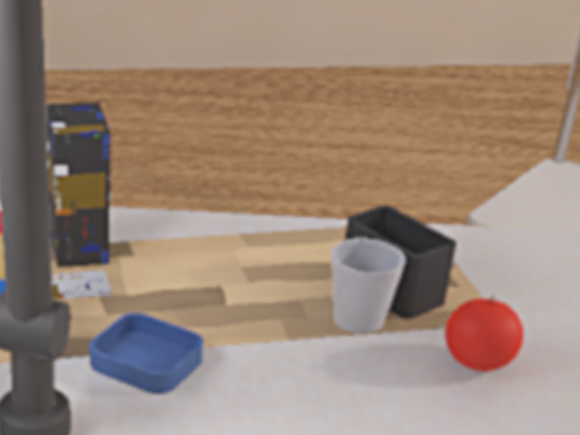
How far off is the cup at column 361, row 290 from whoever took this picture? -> about 1.20 m
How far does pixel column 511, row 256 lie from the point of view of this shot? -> about 1.41 m
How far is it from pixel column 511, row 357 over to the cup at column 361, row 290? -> about 0.16 m
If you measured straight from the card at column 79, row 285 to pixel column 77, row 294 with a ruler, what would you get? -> about 0.02 m
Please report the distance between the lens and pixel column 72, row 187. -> about 1.25 m
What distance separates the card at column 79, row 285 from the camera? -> about 1.26 m
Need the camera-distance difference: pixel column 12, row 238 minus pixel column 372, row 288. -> about -0.29 m
